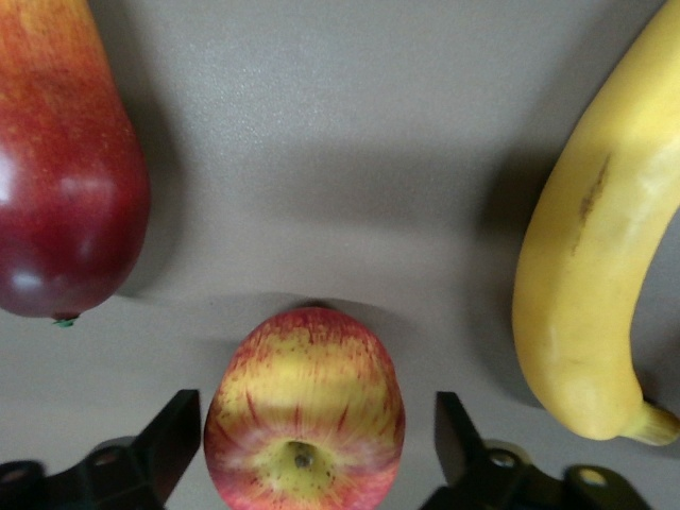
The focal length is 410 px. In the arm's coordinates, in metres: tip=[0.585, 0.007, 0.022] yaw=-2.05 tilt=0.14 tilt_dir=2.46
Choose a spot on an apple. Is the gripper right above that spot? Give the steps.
Apple: pixel (304, 413)
Where the gripper would land: (317, 415)
Gap right in the image ≈ 0.000 m
Gap up in the image ≈ 0.024 m
Image right, in the arm's axes = (cos(yaw), sin(yaw)) = (cos(-2.05), sin(-2.05)) = (-0.461, -0.887)
Image up, in the arm's axes = (-sin(yaw), cos(yaw)) = (0.887, -0.461)
Move = gap right * image right + gap up * image up = 0.000 * (-0.461, -0.887) + 0.024 * (0.887, -0.461) = (0.021, -0.011) m
New position = tip + move = (0.585, 0.007) + (0.021, -0.011) = (0.606, -0.004) m
Length of the move = sqrt(0.021^2 + (-0.011)^2) = 0.024 m
Lined up (within 0.02 m)? 0.024 >= 0.02, so no
